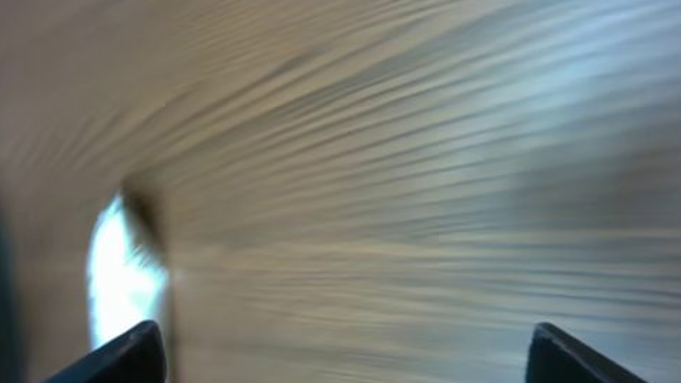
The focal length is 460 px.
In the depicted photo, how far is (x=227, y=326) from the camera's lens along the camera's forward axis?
0.36 m

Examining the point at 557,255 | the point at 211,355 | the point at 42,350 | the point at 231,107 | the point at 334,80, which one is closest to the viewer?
the point at 557,255

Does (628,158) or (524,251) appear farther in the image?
(524,251)

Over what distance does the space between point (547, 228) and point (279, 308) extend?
0.620ft

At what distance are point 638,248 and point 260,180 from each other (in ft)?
0.74

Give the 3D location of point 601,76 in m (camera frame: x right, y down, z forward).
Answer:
(0.121, -0.053, 0.209)

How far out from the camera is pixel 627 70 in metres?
0.20

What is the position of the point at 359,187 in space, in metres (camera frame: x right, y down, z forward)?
(0.012, -0.003, 0.283)

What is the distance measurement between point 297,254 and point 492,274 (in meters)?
0.13

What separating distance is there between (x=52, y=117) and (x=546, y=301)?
448mm

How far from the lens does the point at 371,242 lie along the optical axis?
28.5 cm

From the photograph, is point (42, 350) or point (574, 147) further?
point (42, 350)

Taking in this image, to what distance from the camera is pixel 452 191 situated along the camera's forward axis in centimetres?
25.4

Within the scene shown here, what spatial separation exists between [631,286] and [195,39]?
1.013 ft

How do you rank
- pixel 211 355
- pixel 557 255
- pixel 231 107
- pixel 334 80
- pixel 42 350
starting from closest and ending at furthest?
1. pixel 557 255
2. pixel 334 80
3. pixel 231 107
4. pixel 211 355
5. pixel 42 350

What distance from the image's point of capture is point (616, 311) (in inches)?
8.77

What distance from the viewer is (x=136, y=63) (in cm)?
36.5

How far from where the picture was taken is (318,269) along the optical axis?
309mm

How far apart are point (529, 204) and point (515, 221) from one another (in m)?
0.01

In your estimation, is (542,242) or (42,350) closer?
(542,242)

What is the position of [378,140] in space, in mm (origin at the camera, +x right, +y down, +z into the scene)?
(22, -30, 272)

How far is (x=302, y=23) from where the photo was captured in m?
0.28

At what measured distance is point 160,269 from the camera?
389 mm
